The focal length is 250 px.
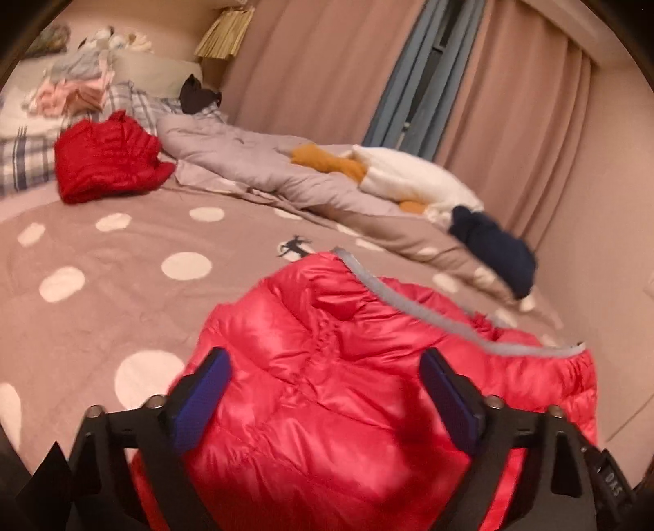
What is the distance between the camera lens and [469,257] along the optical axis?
0.56 m

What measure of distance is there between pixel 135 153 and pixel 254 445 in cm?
62.4

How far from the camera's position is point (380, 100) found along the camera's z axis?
41.41 inches

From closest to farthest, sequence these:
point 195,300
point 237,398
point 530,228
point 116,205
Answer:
point 237,398 → point 195,300 → point 116,205 → point 530,228

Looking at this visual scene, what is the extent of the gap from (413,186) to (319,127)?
823 mm

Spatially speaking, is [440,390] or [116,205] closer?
[440,390]

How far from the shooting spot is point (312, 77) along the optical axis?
1061 millimetres

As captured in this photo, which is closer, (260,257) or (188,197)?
(260,257)

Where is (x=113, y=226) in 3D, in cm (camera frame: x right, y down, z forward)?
(-33.9, -8.7, 29.0)

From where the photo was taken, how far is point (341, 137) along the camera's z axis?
1204 millimetres

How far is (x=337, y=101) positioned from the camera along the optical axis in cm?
111.1

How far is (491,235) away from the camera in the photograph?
0.56 m

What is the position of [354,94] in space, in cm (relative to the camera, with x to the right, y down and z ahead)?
(15.3, -99.3, 107.0)

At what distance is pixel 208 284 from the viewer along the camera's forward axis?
0.28m

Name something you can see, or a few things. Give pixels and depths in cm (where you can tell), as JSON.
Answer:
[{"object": "navy garment", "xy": [495, 245], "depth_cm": 55.5}, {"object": "folded darker red jacket", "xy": [106, 159]}, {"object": "crumpled grey quilt", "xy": [254, 163], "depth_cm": 63.9}, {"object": "dotted bed cover", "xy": [123, 286], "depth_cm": 21.8}, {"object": "curtains", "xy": [327, 61]}]

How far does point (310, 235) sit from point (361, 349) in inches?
14.69

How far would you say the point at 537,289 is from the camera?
0.63m

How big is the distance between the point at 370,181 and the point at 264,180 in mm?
302
